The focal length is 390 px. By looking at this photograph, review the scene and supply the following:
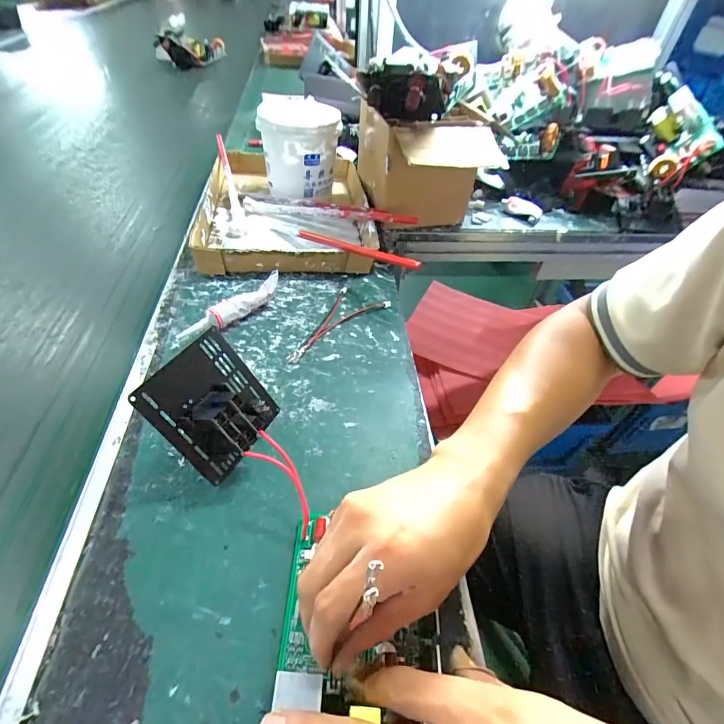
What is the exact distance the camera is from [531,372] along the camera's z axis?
320mm

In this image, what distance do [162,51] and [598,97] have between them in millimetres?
1613

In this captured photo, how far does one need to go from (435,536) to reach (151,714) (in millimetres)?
196

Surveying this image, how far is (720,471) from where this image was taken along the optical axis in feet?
0.880

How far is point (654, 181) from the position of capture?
2.060 ft

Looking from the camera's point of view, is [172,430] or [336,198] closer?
[172,430]

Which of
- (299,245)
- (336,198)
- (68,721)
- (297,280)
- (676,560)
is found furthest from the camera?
(336,198)

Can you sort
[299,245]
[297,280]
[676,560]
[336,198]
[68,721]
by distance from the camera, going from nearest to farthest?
[68,721]
[676,560]
[297,280]
[299,245]
[336,198]

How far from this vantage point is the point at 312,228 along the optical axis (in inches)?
24.20

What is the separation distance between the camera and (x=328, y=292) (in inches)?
19.50

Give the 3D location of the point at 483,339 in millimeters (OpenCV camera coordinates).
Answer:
(328, -62, 1050)

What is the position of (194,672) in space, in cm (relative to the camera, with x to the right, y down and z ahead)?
(-10.2, 18.9, 23.8)

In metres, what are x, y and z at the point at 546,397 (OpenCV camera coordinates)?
(0.142, 0.028, 0.300)

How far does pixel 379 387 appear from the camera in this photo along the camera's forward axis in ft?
1.296

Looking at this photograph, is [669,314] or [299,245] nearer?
[669,314]

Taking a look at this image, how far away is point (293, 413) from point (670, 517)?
33.6 centimetres

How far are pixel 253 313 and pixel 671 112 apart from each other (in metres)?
0.771

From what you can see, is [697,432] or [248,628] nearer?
[248,628]

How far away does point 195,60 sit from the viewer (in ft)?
5.315

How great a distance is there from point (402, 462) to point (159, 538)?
197mm

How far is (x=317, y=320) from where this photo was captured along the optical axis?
457 millimetres

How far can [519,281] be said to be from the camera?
1386mm

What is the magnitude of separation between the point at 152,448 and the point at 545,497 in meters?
0.449
